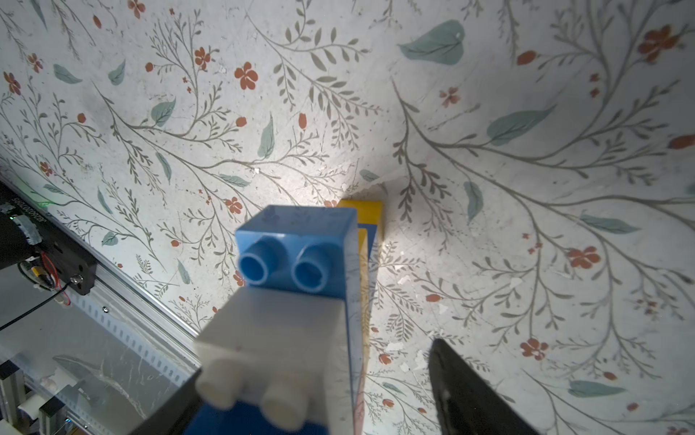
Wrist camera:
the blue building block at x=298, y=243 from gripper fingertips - 53 mm
